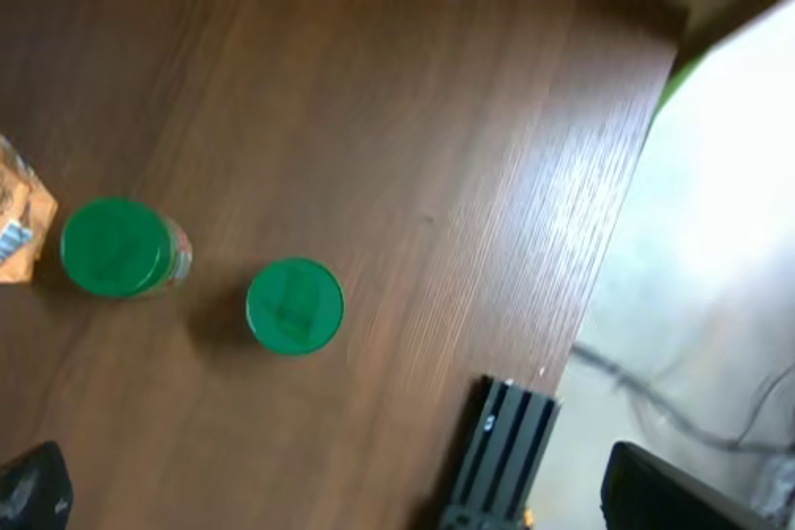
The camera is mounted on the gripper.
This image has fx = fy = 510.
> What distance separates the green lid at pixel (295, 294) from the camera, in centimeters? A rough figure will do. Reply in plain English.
From the lens, the green lid at pixel (295, 294) is about 34 centimeters away.
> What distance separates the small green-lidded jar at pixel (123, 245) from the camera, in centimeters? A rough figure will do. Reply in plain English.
From the lens, the small green-lidded jar at pixel (123, 245) is about 34 centimeters away.
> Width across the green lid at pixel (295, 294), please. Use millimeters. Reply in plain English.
For the green lid at pixel (295, 294), the width is 64 millimeters.
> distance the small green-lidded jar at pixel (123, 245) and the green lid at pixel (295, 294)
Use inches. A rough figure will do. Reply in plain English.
A straight line from the small green-lidded jar at pixel (123, 245) to the green lid at pixel (295, 294) would be 5 inches long.
